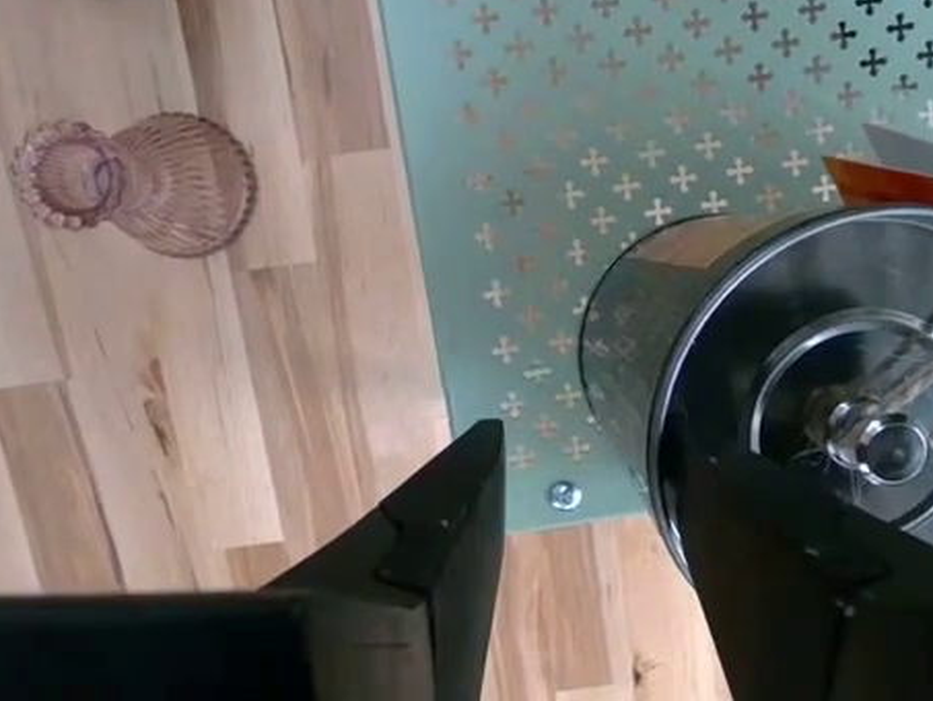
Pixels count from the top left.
<question>sideways offset the silver holder seen at [874, 413] vs gripper
In cm, please. Leave out the unit. Use signs: + is right.</question>
<answer>4.3</answer>
